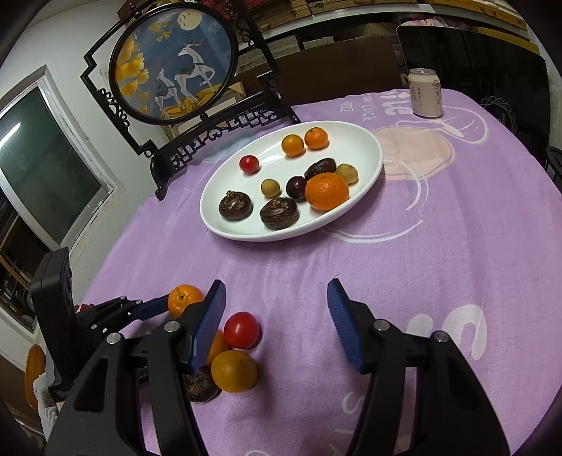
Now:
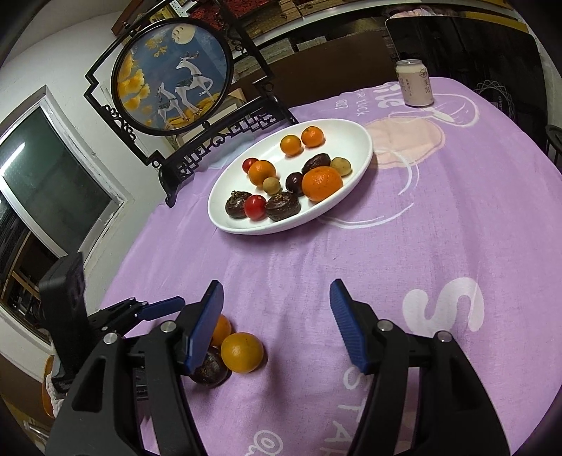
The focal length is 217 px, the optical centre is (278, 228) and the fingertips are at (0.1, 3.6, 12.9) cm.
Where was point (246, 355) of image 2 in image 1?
[238, 375]
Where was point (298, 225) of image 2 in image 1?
[298, 234]
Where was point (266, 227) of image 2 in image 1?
[264, 235]
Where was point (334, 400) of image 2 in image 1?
[331, 424]
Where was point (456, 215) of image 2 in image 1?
[464, 239]
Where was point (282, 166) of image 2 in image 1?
[282, 167]
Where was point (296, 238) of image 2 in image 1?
[295, 249]
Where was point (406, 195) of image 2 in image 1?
[414, 212]
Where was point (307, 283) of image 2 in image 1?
[306, 300]
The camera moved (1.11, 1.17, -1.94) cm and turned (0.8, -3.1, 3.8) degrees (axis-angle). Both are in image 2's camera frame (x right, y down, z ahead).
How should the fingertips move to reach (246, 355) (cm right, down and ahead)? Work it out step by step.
Same point in image 1: (238, 375)
Lens distortion: too large to triangulate
Depth by eye ≈ 14.7 cm
Right of the camera ≈ -2.5 cm
Down from the camera ≈ 9.9 cm
From the fingertips = (right, down, depth) - fingertips = (-2.5, 9.9, 14.7) - (0.1, 3.6, 12.9) = (-2.6, 6.3, 1.8) cm
If I closed now, would that point be between the fingertips? no
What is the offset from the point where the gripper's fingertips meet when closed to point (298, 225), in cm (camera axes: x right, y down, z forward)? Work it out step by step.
Same point in image 1: (298, 234)
Lens distortion: too large to triangulate
Depth by eye ≈ 22.7 cm
Right of the camera = (x - centre x) * depth / focal length = (298 - 278) * 22.7 / 217 = 2.1 cm
Down from the camera = (y - centre y) * depth / focal length = (225 - 228) * 22.7 / 217 = -0.3 cm
From the fingertips = (right, down, depth) - fingertips = (2.1, -0.3, 22.7) - (0.1, 3.6, 12.9) = (2.0, -3.9, 9.8) cm
If I closed now, would that point be between the fingertips? no
